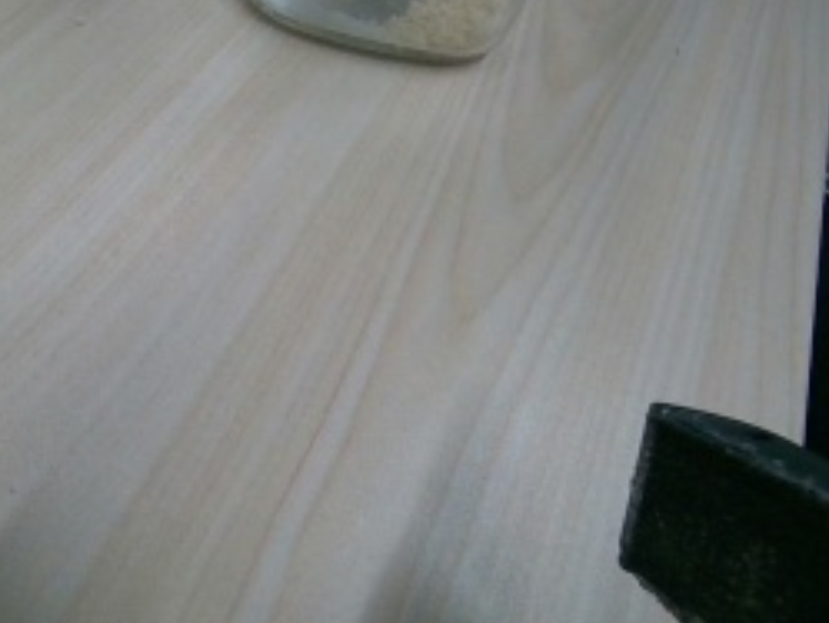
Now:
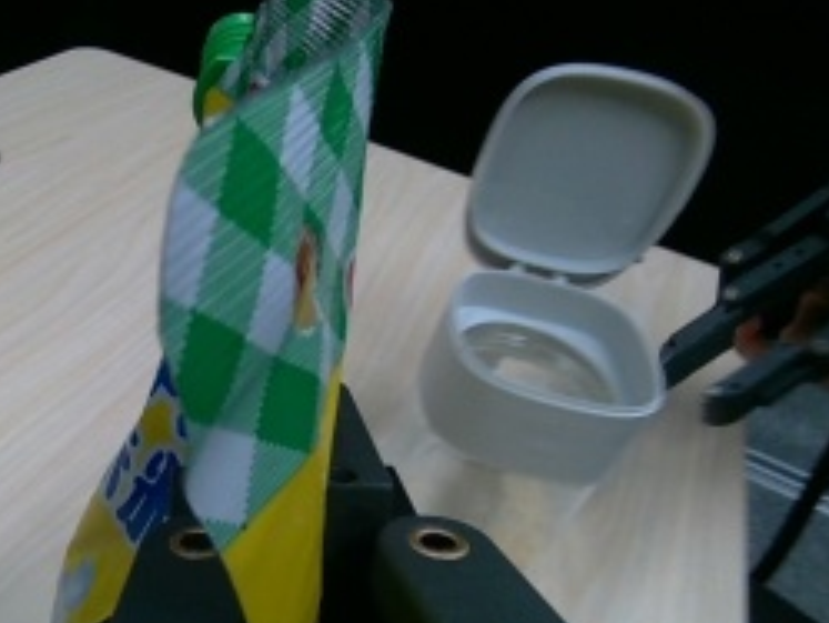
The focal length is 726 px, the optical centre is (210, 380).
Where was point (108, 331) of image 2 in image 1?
out of view
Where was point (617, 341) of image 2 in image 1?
out of view
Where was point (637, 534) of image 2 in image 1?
[673, 23]
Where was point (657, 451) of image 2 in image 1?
out of view
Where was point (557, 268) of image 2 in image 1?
out of view
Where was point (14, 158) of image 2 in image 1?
out of view
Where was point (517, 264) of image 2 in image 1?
out of view
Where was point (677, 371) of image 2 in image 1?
out of view
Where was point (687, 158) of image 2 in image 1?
out of view
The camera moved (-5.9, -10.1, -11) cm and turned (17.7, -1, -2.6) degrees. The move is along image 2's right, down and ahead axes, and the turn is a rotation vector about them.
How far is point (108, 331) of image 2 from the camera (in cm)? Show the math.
In image 1: out of view, so can't triangulate
Estimated depth ≈ 39.5 cm
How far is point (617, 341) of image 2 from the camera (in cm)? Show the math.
In image 1: out of view, so can't triangulate
Estimated depth ≈ 27.9 cm
